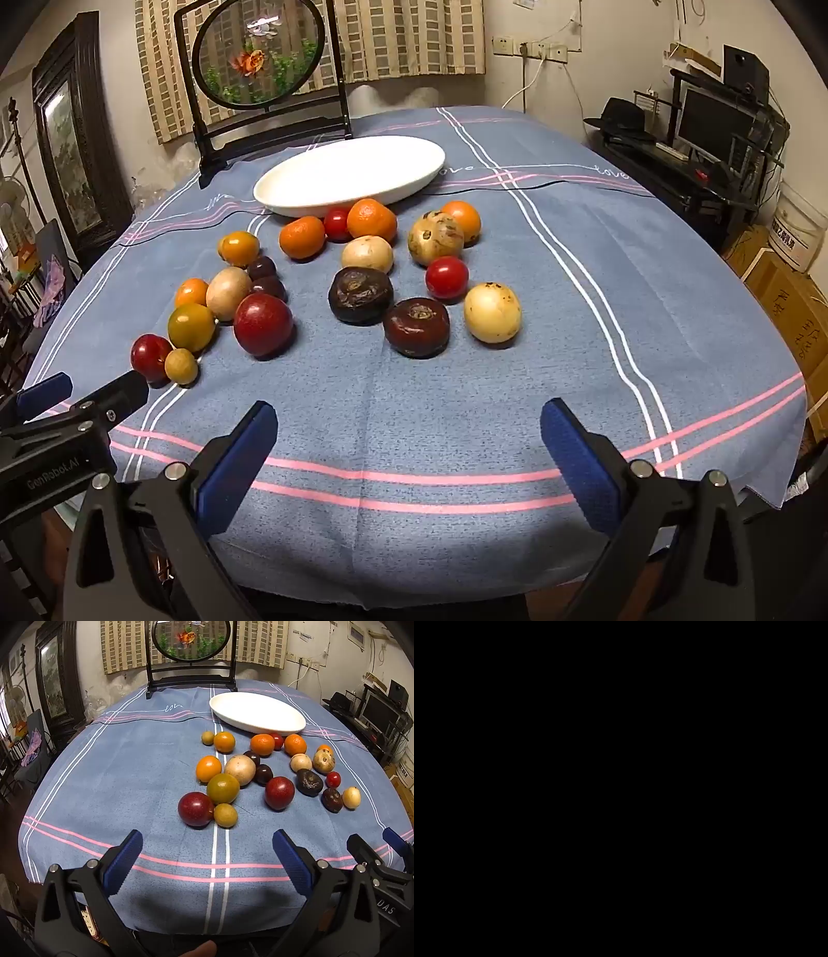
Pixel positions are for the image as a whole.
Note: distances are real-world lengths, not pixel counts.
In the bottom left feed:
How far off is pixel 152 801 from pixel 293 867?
0.587 ft

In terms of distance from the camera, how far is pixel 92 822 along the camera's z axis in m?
0.172

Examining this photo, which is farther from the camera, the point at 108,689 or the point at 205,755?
the point at 108,689

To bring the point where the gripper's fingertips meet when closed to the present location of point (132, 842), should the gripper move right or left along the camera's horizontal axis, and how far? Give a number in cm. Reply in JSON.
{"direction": "left", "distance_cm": 4.8}

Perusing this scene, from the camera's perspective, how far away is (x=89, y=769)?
0.248 m

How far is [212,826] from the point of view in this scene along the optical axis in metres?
0.181

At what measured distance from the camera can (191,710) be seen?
0.403 metres

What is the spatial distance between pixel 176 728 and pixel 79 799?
0.244 m

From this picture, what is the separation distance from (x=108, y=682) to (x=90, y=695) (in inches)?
10.22

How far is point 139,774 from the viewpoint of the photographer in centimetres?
23.6

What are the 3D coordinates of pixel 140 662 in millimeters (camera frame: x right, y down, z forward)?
(-528, -976, 908)

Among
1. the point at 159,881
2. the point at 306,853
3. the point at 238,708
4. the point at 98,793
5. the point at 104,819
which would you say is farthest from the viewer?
the point at 238,708

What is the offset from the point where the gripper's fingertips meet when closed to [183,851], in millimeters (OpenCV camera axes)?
(-24, 33, 20)

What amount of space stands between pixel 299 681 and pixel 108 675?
66.20 inches

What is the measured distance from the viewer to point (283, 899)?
107mm

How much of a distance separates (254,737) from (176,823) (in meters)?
0.192

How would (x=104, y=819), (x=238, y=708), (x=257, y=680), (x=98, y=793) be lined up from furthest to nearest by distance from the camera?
(x=257, y=680) → (x=238, y=708) → (x=98, y=793) → (x=104, y=819)

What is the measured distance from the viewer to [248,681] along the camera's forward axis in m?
0.672

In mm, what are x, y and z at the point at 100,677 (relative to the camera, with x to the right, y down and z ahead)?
(-973, -983, 958)

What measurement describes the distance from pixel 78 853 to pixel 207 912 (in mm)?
163

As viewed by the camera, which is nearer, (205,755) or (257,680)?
(205,755)

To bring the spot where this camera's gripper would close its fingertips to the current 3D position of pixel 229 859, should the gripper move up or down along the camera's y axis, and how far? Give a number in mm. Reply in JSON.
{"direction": "down", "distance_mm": 37}

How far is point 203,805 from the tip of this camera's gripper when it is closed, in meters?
0.037

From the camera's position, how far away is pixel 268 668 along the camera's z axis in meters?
0.957

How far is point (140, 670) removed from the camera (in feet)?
3.207

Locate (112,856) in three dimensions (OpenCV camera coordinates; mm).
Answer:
(-53, 40, 71)

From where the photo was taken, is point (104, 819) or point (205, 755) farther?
point (205, 755)
